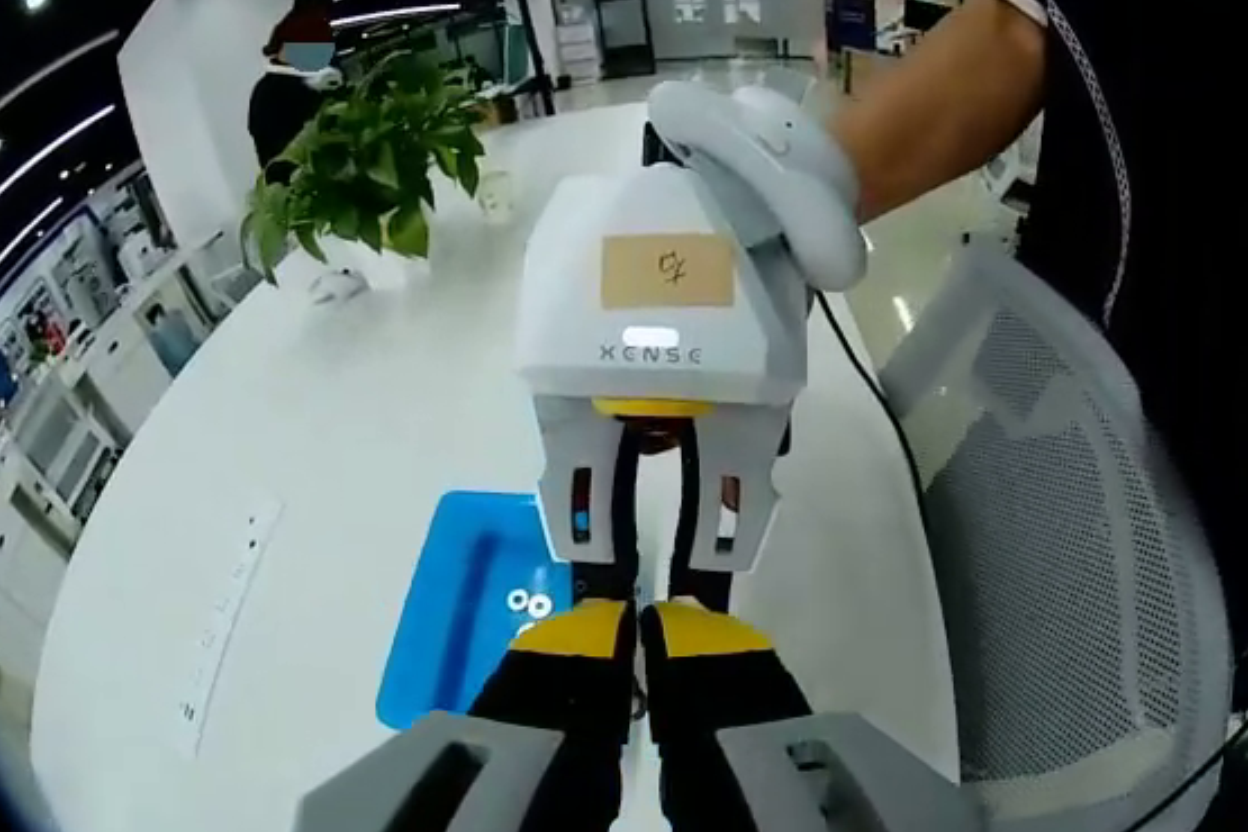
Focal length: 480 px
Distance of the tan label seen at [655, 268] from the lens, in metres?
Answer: 0.089 m.
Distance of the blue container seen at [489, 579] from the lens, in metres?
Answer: 0.307 m.
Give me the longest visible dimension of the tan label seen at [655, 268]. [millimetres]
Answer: 26 mm.
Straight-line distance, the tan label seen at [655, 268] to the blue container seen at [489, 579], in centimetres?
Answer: 29.0 cm.
